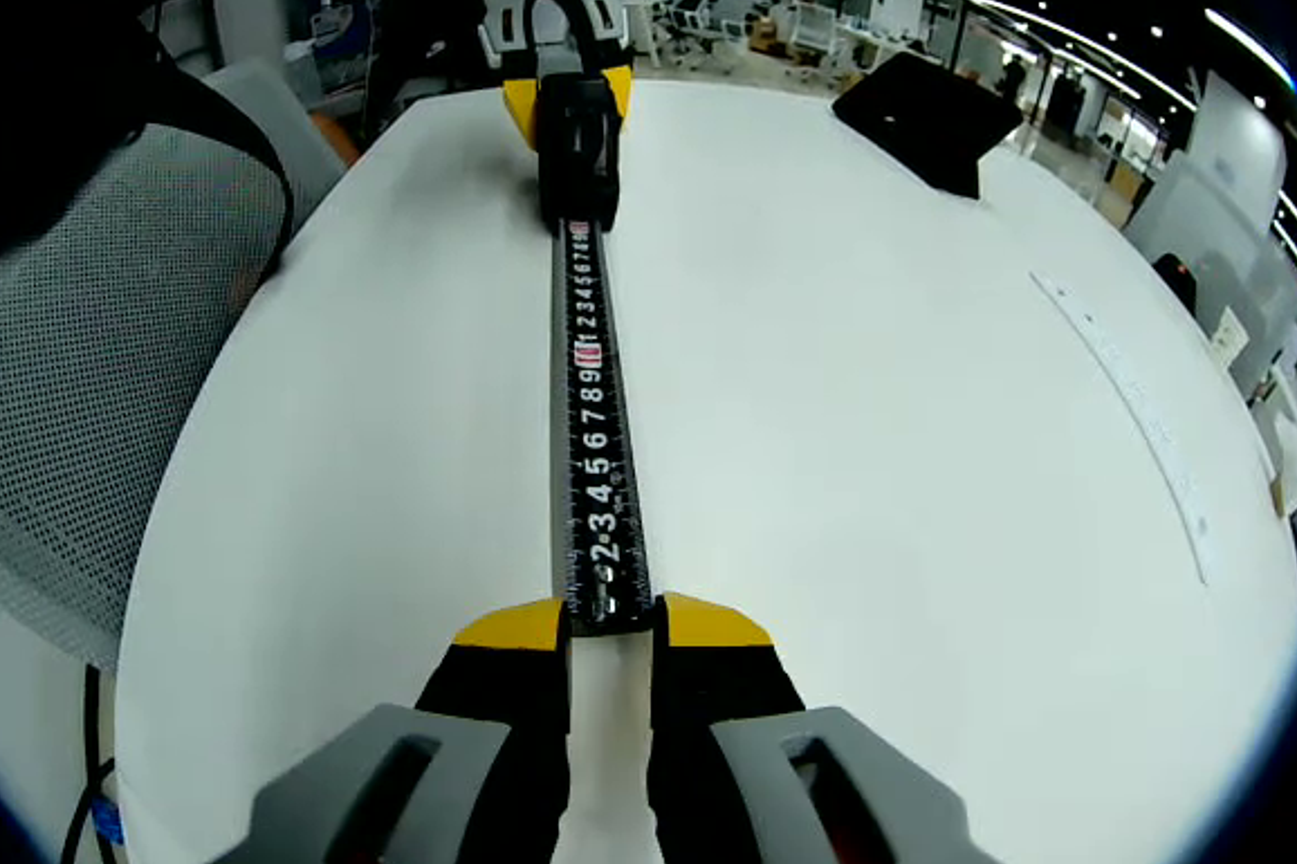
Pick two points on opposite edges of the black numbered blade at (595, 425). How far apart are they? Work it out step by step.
Real size ~ 2.4 cm
Edge pixels: (557, 431), (628, 421)
Apparent size = sqrt((628 - 557)**2 + (431 - 421)**2) = 72 px
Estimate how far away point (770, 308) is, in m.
0.226
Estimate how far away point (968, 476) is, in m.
0.161
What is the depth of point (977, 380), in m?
0.199
